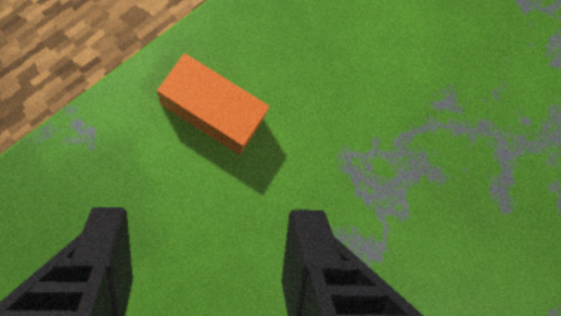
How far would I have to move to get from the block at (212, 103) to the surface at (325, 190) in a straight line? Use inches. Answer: 2.3 in
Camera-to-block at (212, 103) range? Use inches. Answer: 6.9 in
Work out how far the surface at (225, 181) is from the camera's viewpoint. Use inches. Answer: 7.3 in
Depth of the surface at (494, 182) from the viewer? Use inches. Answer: 8.1 in
